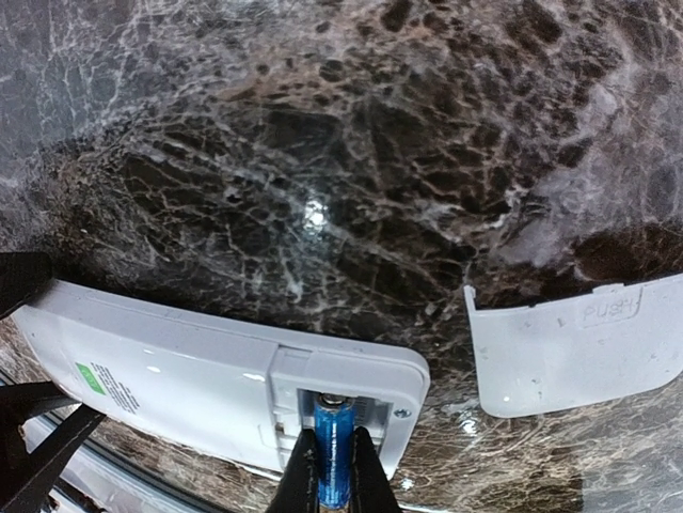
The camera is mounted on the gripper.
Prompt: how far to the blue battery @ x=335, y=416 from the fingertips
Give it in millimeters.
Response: About 20 mm.

